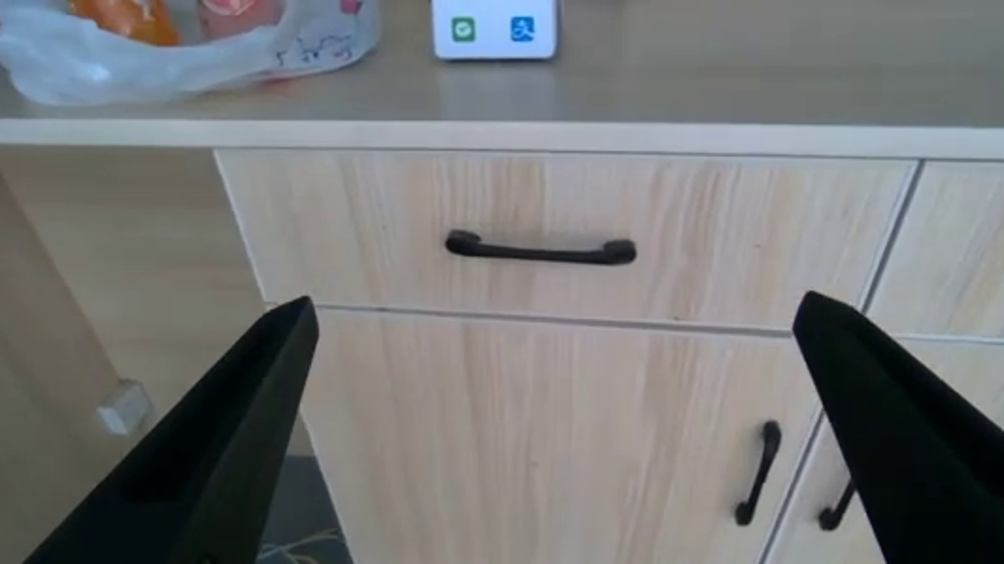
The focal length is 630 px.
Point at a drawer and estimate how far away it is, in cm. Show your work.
Location: (752, 232)
Endpoints: (244, 233), (878, 245)
Span in the image = sqrt((878 - 244)**2 + (245 - 233)**2) = 634 px
True span ~ 44.1 cm
Distance from the camera = focal length * true span / span in the image = 630 * 44.1 / 634 = 43.8 cm
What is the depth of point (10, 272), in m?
1.09
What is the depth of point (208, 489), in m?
0.07
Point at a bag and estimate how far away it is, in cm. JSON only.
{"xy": [72, 65], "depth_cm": 35.2}
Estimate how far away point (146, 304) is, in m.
1.11
